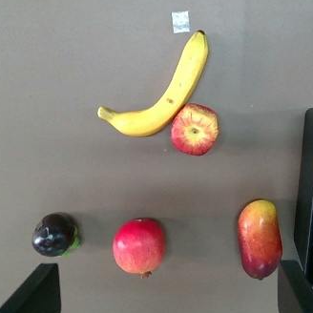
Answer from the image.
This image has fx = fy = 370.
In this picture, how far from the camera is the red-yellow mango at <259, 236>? 52.9 cm
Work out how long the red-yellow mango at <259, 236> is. 11.1 cm
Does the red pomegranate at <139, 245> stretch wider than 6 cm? yes
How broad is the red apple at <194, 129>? 6.4 cm
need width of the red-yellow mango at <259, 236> 6.1 cm
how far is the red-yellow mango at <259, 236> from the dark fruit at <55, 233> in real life 29.7 cm
